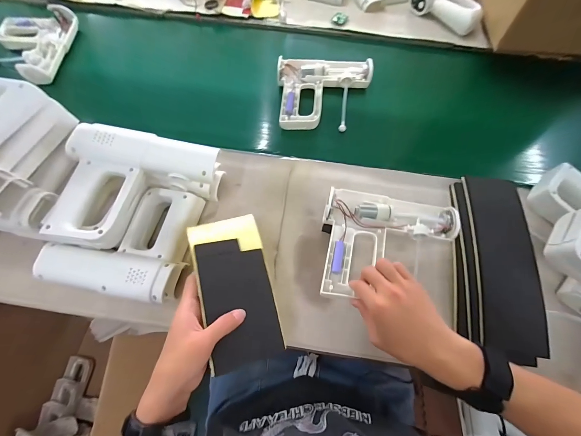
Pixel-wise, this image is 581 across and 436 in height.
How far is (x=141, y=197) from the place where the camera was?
449 mm

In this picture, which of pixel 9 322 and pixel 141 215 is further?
pixel 9 322

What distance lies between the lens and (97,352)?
1.069 m

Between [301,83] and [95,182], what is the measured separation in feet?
1.530

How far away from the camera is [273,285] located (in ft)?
1.446

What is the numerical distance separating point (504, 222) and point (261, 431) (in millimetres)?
529

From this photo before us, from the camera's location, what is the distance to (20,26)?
0.658 m

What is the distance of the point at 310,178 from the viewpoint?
0.528m

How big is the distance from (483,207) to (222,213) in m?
0.484

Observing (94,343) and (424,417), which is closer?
(424,417)

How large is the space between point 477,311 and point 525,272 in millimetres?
106

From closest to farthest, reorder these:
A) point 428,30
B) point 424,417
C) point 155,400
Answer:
point 155,400 → point 428,30 → point 424,417

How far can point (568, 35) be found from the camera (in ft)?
1.873

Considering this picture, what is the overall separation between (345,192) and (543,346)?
1.212ft

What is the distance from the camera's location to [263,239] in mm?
479

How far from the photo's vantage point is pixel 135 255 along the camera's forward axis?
0.419 meters

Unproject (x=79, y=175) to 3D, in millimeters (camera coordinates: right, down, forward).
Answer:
(-303, -62, 383)

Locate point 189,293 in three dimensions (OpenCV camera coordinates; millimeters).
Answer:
(-126, 95, 333)

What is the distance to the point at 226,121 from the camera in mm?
1101

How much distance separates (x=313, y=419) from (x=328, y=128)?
0.532m

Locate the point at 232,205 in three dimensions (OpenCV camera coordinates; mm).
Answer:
(-110, -23, 501)

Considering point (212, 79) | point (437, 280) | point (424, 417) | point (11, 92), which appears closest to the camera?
point (11, 92)

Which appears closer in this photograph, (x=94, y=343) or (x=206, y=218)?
(x=206, y=218)
